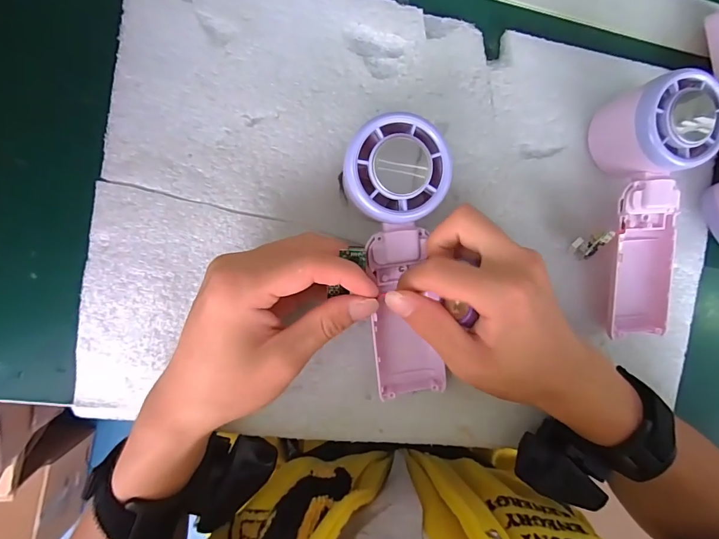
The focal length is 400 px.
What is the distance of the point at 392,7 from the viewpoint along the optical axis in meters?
0.251

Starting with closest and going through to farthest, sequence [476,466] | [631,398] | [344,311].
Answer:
[344,311]
[631,398]
[476,466]

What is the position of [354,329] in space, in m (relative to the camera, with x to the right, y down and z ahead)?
(-0.002, 0.038, 0.261)

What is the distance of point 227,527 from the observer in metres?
0.275

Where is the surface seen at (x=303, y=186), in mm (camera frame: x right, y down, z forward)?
(-34, -52, 253)

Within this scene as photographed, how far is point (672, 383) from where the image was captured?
11.22 inches

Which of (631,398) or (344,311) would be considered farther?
(631,398)

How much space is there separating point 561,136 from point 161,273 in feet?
0.895

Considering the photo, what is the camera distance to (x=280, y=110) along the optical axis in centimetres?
24.8

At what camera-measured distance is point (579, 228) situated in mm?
270

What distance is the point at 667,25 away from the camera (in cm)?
27.1

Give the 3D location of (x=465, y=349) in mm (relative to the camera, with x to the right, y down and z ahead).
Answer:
(55, 41, 205)

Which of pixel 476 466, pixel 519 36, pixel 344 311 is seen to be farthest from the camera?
pixel 476 466

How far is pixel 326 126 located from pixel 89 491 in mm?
246

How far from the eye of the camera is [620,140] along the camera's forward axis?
26.0cm

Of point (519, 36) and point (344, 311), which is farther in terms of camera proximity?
point (519, 36)

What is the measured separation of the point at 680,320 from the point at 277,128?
0.314 m

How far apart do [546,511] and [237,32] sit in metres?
0.350

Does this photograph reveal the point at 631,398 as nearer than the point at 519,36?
Yes

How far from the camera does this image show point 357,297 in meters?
0.208

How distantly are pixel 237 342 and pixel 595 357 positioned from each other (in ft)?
0.643

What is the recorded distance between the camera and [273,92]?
0.247 m

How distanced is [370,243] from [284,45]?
5.13 inches
